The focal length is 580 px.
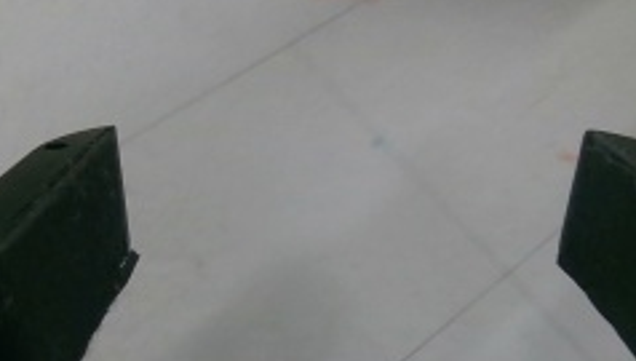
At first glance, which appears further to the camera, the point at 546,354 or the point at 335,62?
the point at 335,62

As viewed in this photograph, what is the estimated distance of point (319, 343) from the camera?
0.451ft

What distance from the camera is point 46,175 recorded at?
82 millimetres

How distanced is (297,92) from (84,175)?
0.310ft

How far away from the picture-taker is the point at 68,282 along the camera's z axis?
0.266 ft

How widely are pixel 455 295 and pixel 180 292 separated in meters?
0.069

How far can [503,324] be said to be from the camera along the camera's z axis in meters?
0.143

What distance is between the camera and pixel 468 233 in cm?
15.4

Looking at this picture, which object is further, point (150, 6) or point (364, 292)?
point (150, 6)

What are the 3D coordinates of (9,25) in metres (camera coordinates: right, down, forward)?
(-0.096, -0.048, 0.179)

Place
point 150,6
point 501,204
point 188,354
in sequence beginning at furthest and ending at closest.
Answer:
1. point 150,6
2. point 501,204
3. point 188,354

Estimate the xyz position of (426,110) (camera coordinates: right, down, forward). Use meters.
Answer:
(0.032, -0.020, 0.172)

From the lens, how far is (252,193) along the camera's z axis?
0.512ft

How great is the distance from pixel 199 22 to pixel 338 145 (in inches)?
2.42

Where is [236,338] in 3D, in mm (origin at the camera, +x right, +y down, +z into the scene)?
(-20, 38, 137)

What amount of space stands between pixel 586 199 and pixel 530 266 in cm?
6.1

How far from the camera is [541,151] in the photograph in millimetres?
167

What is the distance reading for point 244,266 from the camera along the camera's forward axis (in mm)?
146

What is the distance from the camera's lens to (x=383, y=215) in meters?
0.155

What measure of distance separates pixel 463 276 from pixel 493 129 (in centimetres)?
4.7

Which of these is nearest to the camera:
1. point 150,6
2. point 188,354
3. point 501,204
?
point 188,354

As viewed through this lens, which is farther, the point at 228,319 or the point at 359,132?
the point at 359,132
